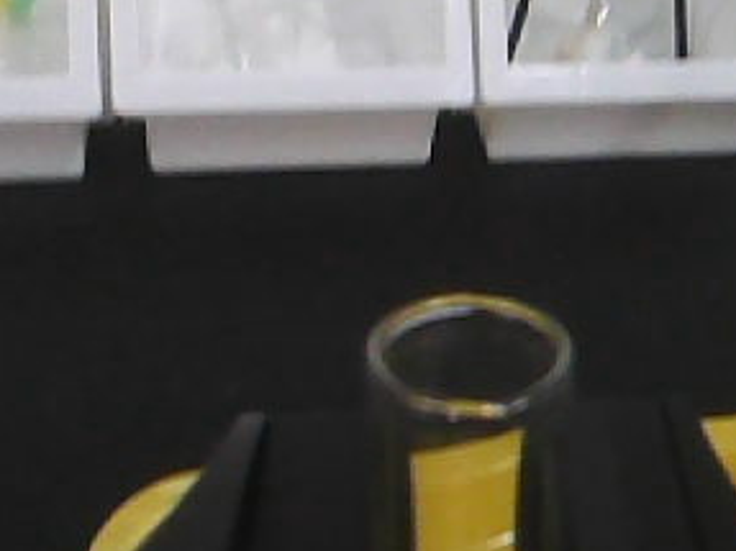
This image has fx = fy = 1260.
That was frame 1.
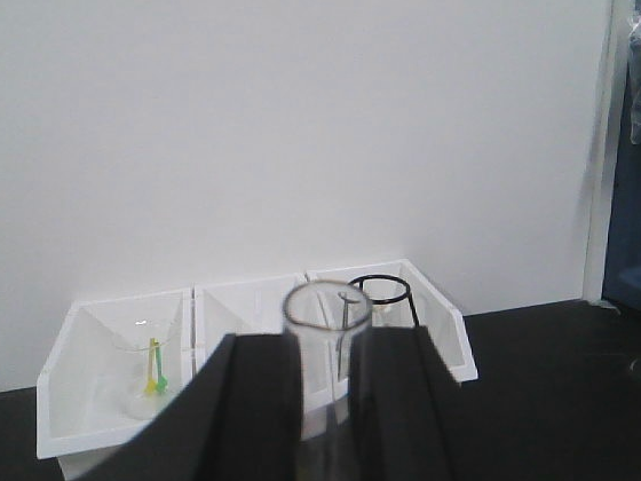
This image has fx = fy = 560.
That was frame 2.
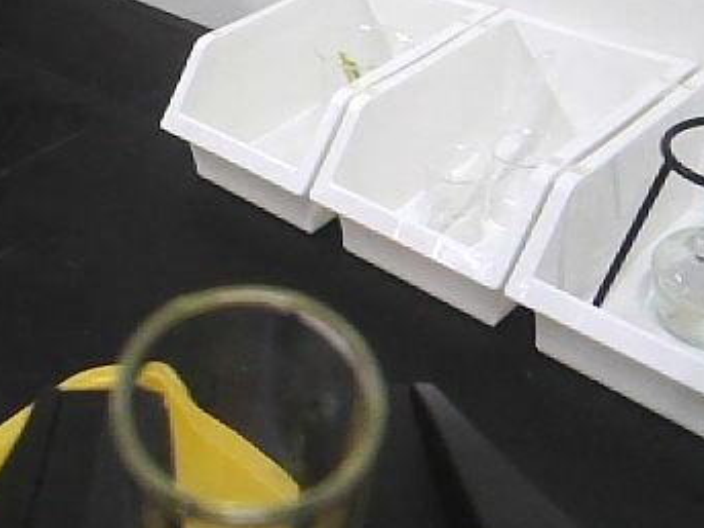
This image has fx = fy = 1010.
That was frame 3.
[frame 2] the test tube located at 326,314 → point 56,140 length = 25.7 inches
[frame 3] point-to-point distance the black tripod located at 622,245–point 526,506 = 22.6 inches
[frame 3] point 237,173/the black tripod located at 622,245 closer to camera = The black tripod located at 622,245
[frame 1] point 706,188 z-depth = 23.5 inches
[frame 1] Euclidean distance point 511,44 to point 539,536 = 21.0 inches
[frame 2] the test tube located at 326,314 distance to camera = 5.1 inches
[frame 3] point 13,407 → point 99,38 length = 20.9 inches
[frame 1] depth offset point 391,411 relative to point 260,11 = -22.1 inches
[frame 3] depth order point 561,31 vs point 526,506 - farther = Point 561,31
